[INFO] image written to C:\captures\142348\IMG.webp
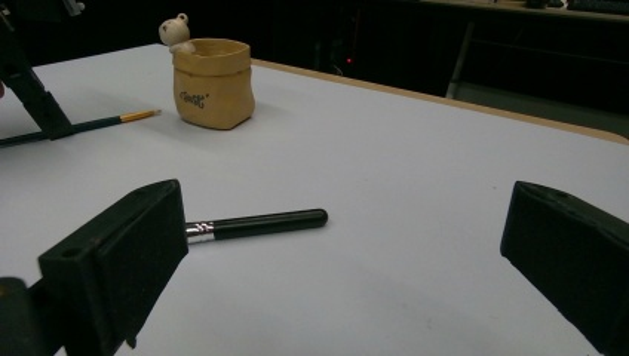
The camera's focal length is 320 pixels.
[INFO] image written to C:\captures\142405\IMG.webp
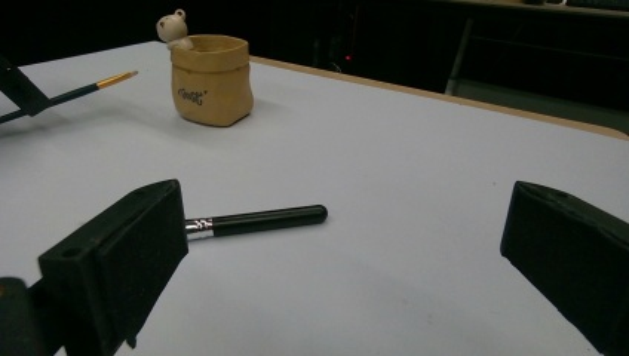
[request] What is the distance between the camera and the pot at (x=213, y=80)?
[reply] ~0.309 m
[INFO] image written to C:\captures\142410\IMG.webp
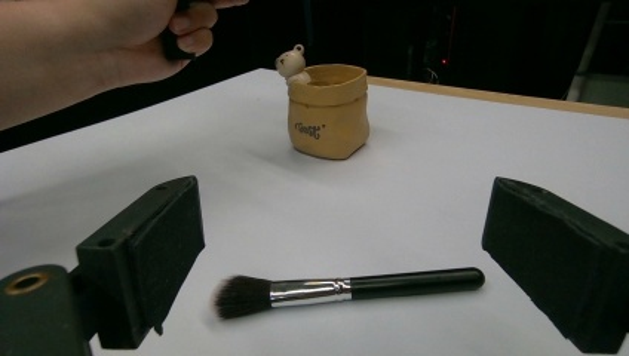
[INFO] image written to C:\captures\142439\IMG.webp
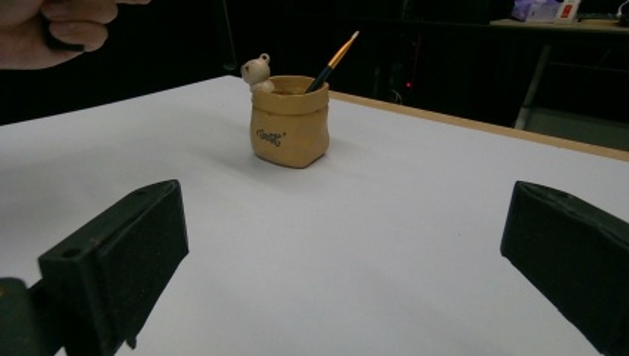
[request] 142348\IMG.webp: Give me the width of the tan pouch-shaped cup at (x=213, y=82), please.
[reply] ~0.077 m
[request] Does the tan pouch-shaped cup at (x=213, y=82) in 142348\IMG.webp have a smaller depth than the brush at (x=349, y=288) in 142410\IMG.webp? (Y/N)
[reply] N
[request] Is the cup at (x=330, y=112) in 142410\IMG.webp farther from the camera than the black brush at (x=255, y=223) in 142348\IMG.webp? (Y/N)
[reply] Y
